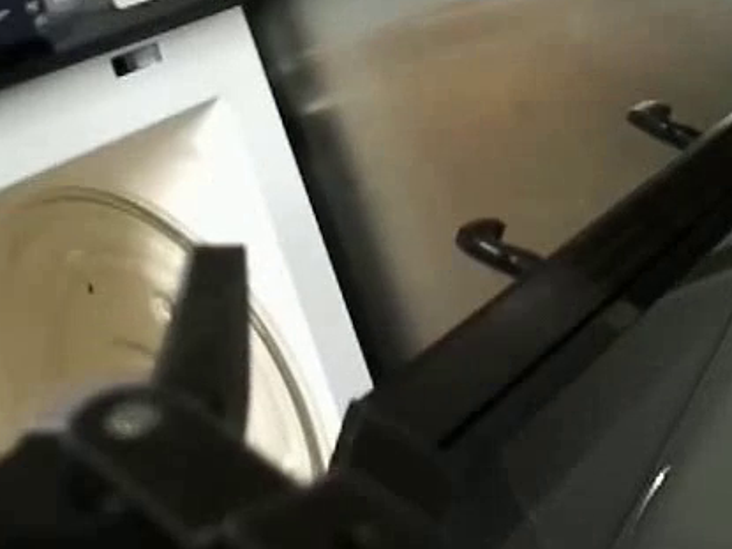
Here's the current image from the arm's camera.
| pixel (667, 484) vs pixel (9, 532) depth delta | 43.0 cm |
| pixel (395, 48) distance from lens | 58.0 cm |
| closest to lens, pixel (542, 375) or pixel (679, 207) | pixel (542, 375) |
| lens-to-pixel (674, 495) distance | 54.9 cm |
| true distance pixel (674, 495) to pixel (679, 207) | 21.9 cm |
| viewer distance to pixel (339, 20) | 59.3 cm |
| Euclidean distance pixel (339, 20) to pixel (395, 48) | 3.3 cm |
